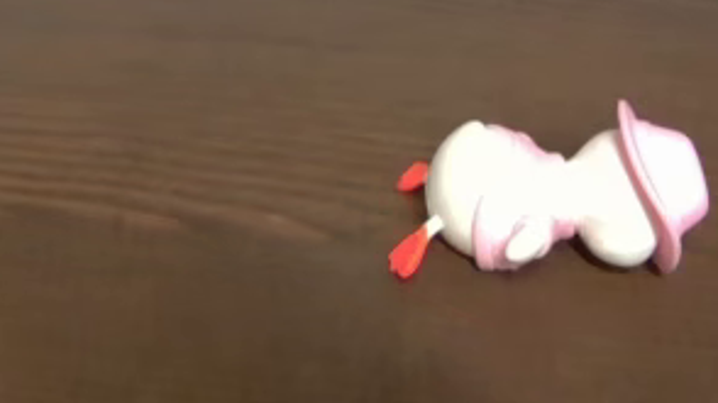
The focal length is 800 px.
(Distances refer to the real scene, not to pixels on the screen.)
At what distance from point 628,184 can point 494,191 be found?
0.164 ft

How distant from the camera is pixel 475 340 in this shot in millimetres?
298

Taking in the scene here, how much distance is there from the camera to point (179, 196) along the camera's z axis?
348 mm

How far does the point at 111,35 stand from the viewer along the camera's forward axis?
43.7 centimetres

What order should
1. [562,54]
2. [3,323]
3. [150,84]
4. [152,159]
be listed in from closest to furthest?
[3,323] < [152,159] < [150,84] < [562,54]

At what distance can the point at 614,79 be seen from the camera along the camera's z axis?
1.376 ft

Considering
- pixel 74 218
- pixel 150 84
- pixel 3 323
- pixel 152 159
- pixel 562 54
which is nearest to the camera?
pixel 3 323

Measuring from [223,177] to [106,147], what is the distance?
0.200 ft

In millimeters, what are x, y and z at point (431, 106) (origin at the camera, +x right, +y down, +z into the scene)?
(36, -48, 397)

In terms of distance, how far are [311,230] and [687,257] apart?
0.506 ft

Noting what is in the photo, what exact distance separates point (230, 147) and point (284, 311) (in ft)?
0.326

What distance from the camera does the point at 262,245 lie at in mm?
328

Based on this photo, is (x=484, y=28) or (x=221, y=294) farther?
(x=484, y=28)

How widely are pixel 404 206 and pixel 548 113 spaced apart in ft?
0.332

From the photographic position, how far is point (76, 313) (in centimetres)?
30.1

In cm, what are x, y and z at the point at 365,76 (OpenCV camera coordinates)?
(0.3, -6.6, 41.5)

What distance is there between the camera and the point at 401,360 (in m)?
0.291

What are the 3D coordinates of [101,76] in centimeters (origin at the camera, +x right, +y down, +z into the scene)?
(-13.6, -6.6, 41.0)

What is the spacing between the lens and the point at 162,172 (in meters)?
0.358

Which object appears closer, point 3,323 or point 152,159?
point 3,323

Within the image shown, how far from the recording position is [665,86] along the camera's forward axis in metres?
0.415

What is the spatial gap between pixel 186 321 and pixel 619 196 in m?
0.168

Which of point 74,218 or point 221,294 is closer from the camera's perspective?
point 221,294
